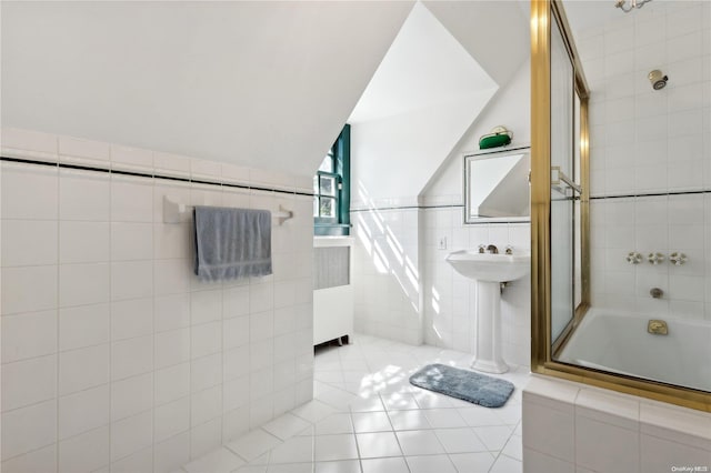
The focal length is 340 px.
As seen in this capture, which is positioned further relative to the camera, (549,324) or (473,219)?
(473,219)

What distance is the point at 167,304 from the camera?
1.53 meters

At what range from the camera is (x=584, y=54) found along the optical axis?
218cm

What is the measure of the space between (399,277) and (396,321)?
447 mm

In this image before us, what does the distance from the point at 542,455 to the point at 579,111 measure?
1.91 m

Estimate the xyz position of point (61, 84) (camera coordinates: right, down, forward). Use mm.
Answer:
(-987, -509, 1138)

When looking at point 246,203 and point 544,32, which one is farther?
point 246,203

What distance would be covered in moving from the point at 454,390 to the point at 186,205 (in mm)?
2024

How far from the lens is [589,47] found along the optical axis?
2230 mm

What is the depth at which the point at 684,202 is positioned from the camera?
206cm

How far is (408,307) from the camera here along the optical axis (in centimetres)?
332

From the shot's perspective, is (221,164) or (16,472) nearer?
(16,472)

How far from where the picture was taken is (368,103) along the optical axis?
125 inches

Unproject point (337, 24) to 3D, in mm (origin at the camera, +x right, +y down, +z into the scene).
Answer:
(-84, -972, 1555)

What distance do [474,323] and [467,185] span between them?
4.02 feet

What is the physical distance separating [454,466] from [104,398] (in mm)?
1528

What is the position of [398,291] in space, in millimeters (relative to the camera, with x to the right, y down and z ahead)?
(428, 551, 3391)

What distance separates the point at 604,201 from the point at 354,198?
2214 mm

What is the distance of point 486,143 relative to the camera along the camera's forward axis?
9.39 ft

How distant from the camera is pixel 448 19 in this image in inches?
78.9

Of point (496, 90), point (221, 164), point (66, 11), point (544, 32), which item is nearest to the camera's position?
point (66, 11)

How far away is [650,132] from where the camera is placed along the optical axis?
7.06ft

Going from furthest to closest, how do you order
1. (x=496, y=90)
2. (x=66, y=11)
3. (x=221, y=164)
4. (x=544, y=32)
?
(x=496, y=90), (x=221, y=164), (x=544, y=32), (x=66, y=11)
